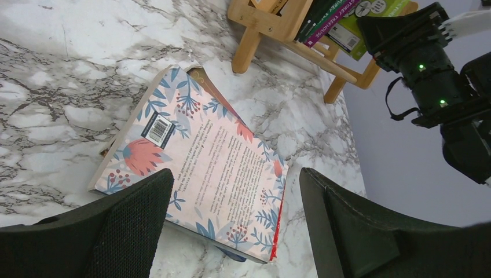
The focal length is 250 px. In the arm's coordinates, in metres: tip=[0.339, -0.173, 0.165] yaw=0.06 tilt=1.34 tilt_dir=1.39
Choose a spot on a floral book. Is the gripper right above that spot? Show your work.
Floral book: at (183, 135)
Spot straight below the gripper: (127, 199)
Gap right in the image ≈ 0.015 m
Gap up in the image ≈ 0.053 m
Image right, in the arm's axes = (cos(yaw), sin(yaw)) = (cos(0.06), sin(0.06)) = (0.998, 0.060)
Image up, in the arm's axes = (-sin(yaw), cos(yaw)) = (-0.060, 0.998)
Move = gap right · image right + gap up · image up = 0.015 · (0.998, 0.060) + 0.053 · (-0.060, 0.998) = (0.012, 0.054) m
Goal = tip + move = (0.339, -0.173) + (0.012, 0.054) = (0.351, -0.119) m
Length of the move = √(0.012² + 0.054²) = 0.055 m
Lined up (within 0.02 m)? 0.055 ≥ 0.02, so no
